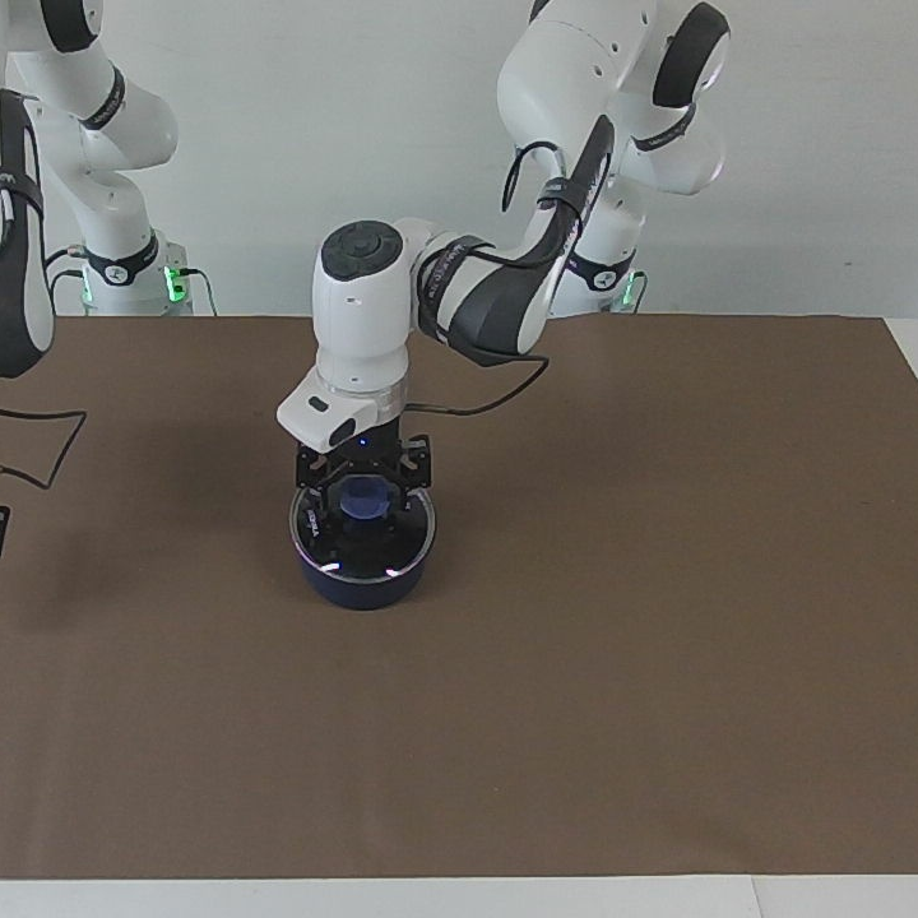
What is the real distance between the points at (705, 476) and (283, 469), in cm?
57.5
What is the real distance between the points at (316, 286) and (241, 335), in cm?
57.1
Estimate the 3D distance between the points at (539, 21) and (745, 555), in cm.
67.7
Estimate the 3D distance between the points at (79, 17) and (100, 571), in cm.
61.7
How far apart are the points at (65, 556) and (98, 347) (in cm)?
36.7
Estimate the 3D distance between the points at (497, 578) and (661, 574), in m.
0.203
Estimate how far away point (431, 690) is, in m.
0.890
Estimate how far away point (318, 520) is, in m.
0.908
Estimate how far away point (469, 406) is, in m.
1.139
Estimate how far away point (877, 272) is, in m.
2.011
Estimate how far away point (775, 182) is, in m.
1.813
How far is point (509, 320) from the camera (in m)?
0.664
